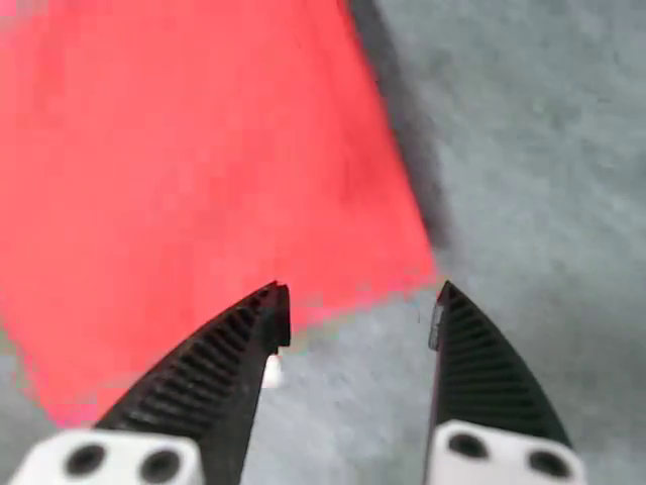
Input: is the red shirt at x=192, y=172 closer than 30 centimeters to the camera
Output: Yes
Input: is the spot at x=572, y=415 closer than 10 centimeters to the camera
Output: No
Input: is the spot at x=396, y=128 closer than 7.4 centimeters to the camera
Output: No
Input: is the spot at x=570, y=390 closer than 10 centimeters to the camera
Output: No
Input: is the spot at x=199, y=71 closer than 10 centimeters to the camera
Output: No
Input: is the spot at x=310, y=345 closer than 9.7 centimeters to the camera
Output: No
